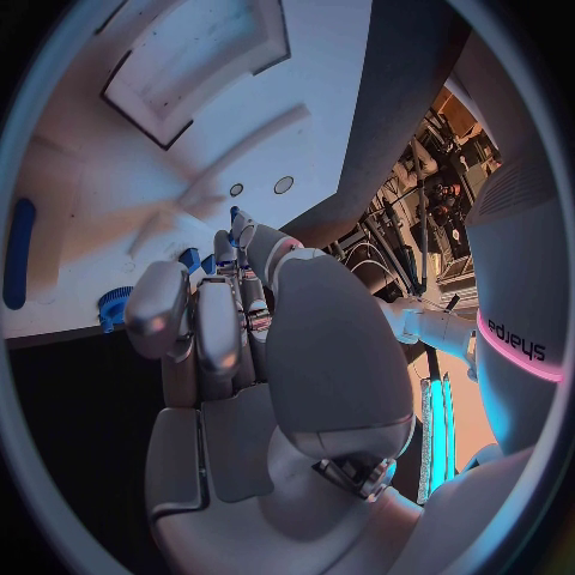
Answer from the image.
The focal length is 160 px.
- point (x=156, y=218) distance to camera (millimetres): 99
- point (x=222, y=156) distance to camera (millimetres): 93
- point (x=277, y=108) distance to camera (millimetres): 79
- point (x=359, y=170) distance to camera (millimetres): 212
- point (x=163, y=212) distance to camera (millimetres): 100
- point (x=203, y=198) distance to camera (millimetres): 110
